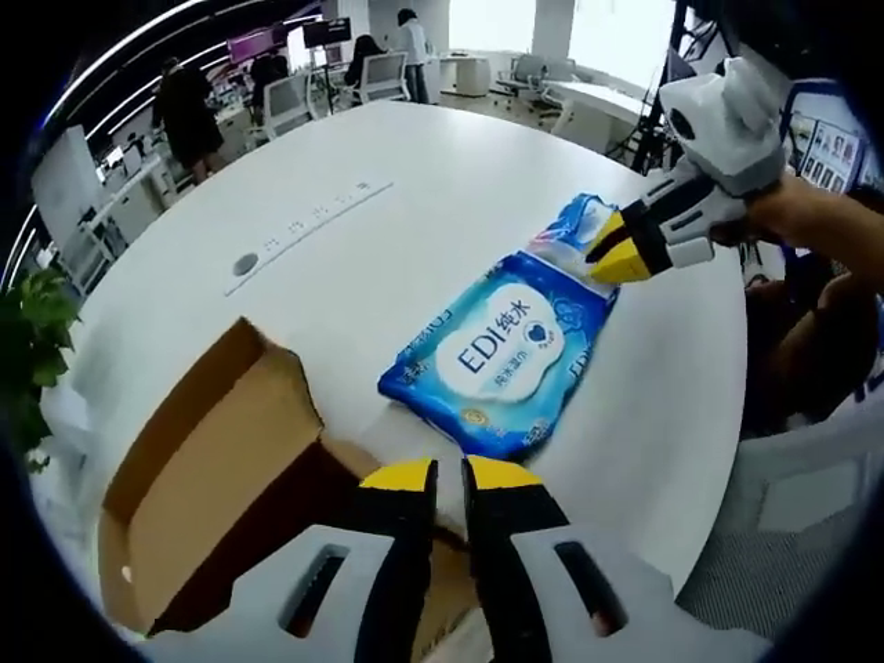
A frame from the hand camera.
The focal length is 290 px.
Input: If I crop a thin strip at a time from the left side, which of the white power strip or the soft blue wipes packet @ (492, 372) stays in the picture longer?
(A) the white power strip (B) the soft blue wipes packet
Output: (B) the soft blue wipes packet
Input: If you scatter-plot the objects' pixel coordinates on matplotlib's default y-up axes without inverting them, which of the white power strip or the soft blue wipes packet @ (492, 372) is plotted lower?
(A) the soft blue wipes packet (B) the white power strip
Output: (B) the white power strip
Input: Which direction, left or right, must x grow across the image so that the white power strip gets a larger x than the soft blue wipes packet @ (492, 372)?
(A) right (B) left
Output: (B) left
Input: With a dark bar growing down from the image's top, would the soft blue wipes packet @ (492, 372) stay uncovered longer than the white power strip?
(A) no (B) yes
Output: (B) yes
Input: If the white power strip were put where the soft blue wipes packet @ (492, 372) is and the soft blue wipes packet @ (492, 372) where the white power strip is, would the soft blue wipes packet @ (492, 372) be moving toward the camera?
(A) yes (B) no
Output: (B) no
